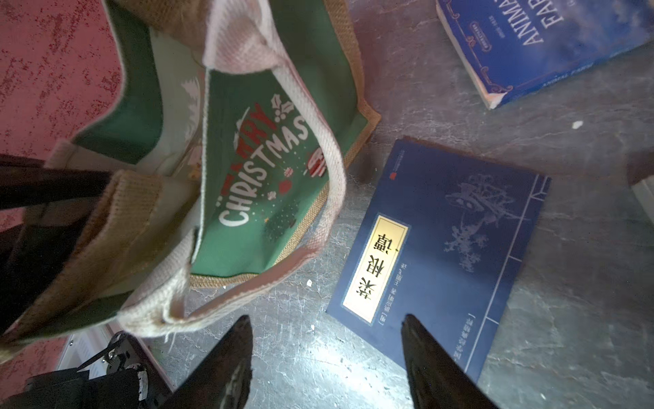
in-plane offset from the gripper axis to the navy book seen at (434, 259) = 10.3 cm to the right, 5.3 cm down.
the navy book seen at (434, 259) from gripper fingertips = 15.8 cm.
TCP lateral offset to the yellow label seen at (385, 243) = 6.3 cm to the right.
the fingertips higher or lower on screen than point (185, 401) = Higher.
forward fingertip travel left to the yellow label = 13.4 cm.
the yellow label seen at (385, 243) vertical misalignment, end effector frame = 5.6 cm down.
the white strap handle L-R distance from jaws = 3.1 cm to the left.
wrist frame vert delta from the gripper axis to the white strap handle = 9.8 cm up.
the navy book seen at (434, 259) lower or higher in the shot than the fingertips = Higher.
